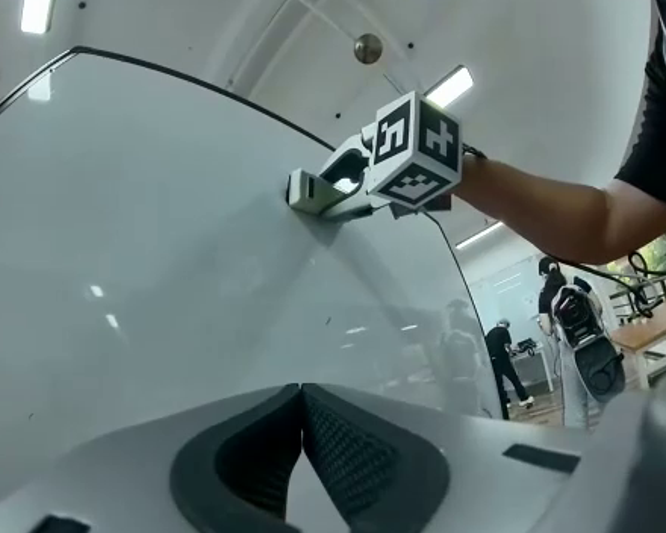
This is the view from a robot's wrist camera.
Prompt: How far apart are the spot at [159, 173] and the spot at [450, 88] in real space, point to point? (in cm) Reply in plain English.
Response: Just about 204.0 cm.

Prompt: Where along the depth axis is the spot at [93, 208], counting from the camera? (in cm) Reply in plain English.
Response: I'd estimate 13.0 cm.

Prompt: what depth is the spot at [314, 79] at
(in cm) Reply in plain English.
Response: Estimated at 184.6 cm.

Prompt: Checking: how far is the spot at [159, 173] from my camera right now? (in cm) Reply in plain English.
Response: About 19.1 cm.

